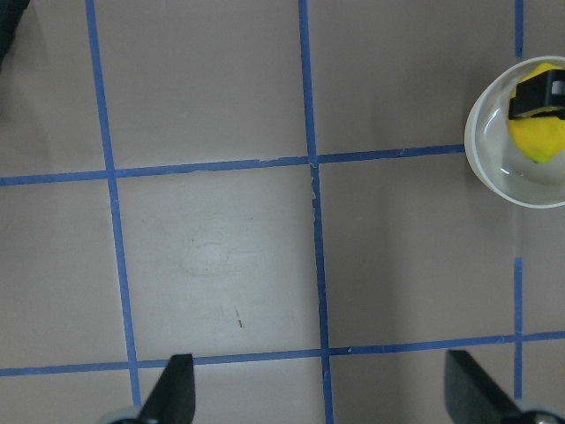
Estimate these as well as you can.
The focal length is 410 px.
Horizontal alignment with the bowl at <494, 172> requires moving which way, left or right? right
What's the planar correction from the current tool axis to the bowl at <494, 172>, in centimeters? 23.1cm to the right, then 6.9cm up
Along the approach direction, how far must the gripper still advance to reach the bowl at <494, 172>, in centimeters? 33.1cm
